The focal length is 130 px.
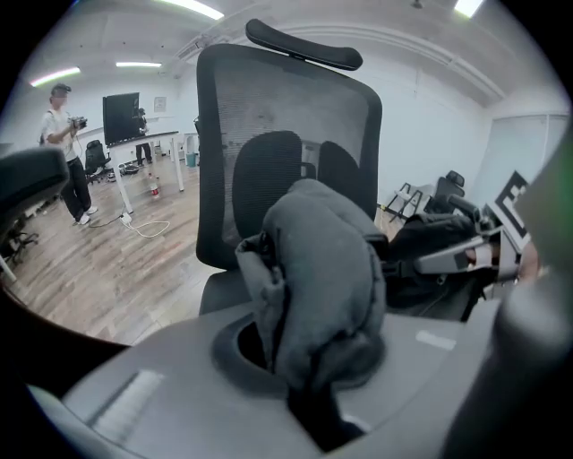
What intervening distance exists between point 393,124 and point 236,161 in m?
2.670

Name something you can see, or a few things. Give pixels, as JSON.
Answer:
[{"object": "bunched shoulder strap", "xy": [315, 418]}, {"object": "person", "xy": [67, 151]}]

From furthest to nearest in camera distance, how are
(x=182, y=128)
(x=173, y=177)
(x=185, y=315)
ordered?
(x=182, y=128) > (x=173, y=177) > (x=185, y=315)

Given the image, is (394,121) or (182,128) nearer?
(394,121)

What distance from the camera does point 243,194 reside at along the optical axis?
239 mm

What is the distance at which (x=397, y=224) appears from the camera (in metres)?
1.774

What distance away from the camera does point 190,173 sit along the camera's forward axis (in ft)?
7.101

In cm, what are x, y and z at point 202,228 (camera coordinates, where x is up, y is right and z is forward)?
(0.0, -16.1, 22.8)

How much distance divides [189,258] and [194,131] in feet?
11.267

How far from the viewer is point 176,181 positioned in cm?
177.8

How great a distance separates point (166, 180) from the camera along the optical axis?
70.10 inches

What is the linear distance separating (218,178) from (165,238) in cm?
107.3

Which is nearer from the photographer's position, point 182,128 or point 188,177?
point 188,177

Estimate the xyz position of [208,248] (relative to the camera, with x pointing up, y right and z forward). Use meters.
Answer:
(-0.043, -0.165, 0.251)

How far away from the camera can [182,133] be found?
2.187m

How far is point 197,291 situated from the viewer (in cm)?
61.9

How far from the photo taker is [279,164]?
24.8 centimetres

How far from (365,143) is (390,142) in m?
2.280
